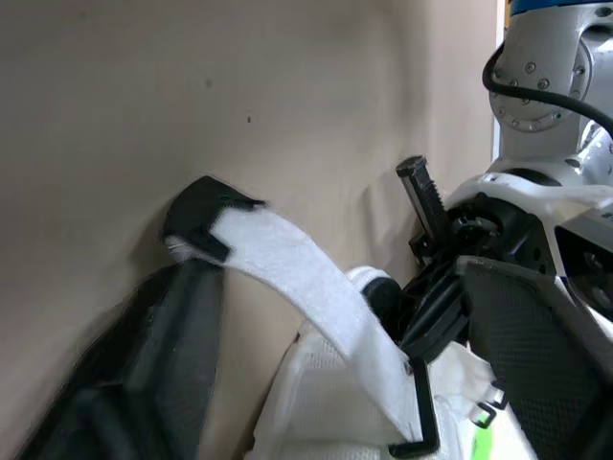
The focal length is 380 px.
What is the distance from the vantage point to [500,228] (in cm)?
17.9

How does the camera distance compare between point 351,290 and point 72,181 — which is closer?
point 72,181

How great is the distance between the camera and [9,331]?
63 millimetres

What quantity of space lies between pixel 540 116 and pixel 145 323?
221 millimetres

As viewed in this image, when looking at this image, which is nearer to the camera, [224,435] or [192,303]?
[192,303]

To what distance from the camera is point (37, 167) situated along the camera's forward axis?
64 mm

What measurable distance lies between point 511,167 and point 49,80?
0.228 metres

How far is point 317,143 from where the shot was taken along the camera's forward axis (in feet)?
0.476

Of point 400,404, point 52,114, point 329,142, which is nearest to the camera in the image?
point 52,114

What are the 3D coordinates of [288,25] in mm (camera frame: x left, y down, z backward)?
(6, -68, -122)

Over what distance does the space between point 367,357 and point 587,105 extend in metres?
0.171

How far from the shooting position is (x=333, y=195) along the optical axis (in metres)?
0.160

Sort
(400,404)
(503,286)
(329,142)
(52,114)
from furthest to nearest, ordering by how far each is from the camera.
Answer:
(329,142), (400,404), (503,286), (52,114)

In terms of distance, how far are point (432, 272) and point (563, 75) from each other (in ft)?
0.393

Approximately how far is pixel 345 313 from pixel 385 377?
2.6 cm

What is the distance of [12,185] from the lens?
61 millimetres

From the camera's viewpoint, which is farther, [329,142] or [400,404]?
[329,142]

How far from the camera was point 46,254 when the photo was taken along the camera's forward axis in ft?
0.219

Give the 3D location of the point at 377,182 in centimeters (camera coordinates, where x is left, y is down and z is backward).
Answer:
(-3.8, -2.7, -20.2)

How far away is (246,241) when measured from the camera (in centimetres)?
9.0

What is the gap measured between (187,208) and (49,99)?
0.108 ft

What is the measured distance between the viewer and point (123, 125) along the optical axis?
76 millimetres

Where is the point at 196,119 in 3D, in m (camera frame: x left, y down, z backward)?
(0.028, -0.028, -0.093)
